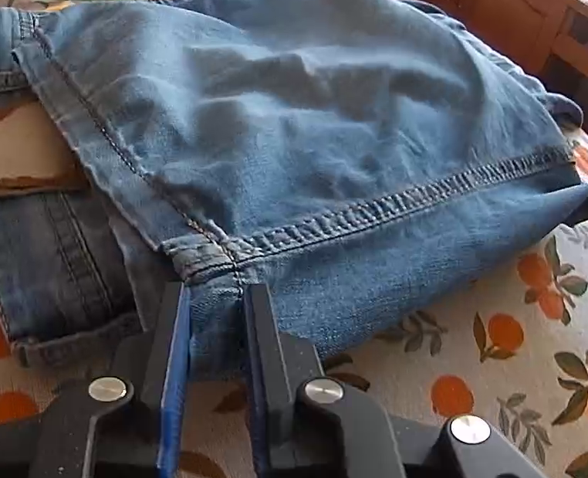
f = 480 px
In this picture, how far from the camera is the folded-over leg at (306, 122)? 19.8 centimetres
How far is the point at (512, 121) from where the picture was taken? 24.1 centimetres
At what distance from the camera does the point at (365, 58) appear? 24.9 centimetres
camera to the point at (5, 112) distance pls 19.5 centimetres
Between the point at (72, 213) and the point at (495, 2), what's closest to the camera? the point at (72, 213)
